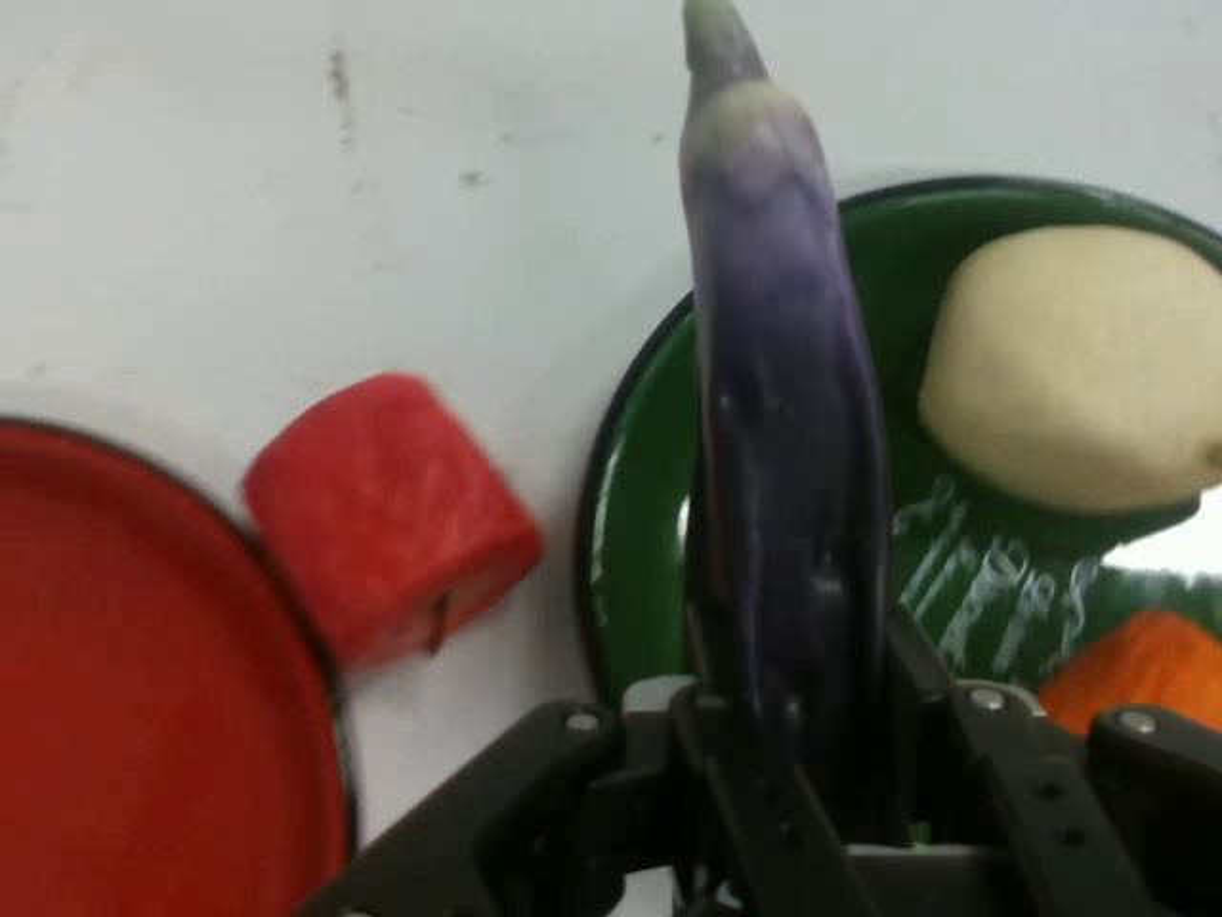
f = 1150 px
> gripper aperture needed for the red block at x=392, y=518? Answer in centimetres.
5.8 centimetres
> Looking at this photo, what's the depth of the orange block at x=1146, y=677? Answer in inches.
10.5 inches
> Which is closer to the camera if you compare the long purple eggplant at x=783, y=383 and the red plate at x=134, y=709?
the long purple eggplant
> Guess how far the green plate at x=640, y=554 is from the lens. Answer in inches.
12.1 inches
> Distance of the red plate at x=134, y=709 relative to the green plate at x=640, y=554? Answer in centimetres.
14.9 centimetres
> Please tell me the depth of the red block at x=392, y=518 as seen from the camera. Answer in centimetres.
27.8 centimetres
